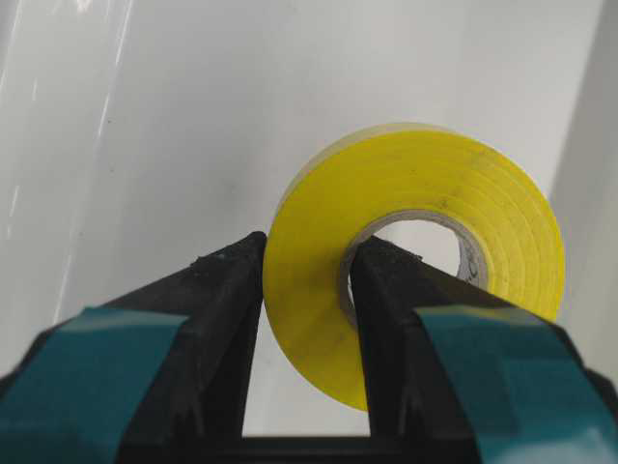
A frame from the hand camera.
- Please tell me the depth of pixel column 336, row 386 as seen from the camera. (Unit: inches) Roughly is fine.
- 6 inches
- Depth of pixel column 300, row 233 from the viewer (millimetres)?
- 132 millimetres
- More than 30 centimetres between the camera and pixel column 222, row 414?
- No
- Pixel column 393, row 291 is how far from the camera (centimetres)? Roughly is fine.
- 10 centimetres
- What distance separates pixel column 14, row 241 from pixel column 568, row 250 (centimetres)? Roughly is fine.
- 19 centimetres
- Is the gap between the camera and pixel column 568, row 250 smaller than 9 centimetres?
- No
